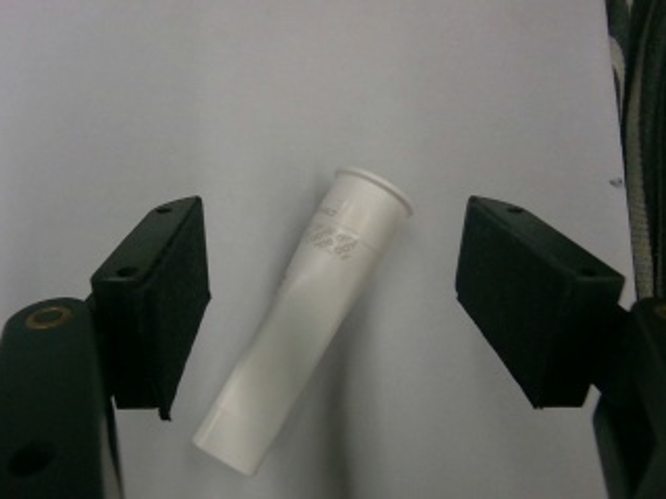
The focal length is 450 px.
**Is the white plastic tube at (309, 321) less than 20cm out from the lens? Answer yes or no.**
Yes.

**Relative to the surface at (127, 254), how far back does the surface at (23, 154) sit? No need to be exact.**
My estimate is 7cm.

**Determine the distance from the white plastic tube at (309, 321) to the surface at (261, 404). No need to be exact.**
Looks like 3cm.

**How far away from the viewer does the surface at (261, 404) sit? No need to be exact.**
Depth: 12cm.

**Report the depth value at the surface at (7, 348). No need to be exact.**
It's roughly 6cm from the lens.

**i need the depth for the surface at (442, 173)
No need to be exact.**
Roughly 16cm from the viewpoint.

**Give me the depth of the surface at (402, 433). No need to be exact.**
Looks like 15cm.

